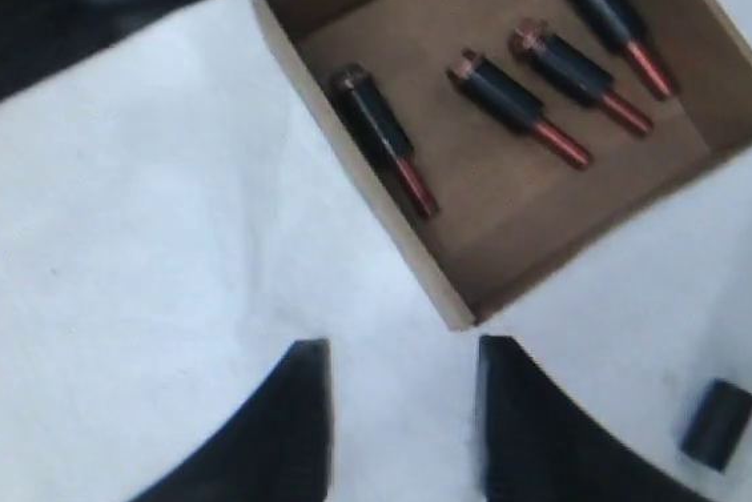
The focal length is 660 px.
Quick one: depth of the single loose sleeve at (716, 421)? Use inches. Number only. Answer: 10.5
